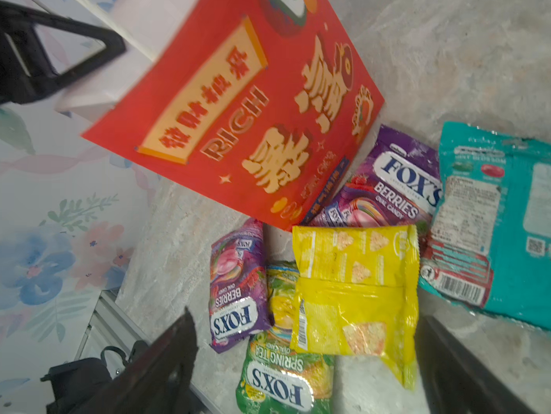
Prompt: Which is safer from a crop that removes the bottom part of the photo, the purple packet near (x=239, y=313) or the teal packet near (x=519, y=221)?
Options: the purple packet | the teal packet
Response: the teal packet

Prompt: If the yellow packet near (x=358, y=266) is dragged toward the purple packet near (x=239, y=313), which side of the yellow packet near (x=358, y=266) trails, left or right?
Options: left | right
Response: right

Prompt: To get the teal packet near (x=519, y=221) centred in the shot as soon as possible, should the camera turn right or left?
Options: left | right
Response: right

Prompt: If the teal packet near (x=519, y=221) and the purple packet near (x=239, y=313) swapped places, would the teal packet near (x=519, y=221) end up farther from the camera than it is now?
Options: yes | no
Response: yes

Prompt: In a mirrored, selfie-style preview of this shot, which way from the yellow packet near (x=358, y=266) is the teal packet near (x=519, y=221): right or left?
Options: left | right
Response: left

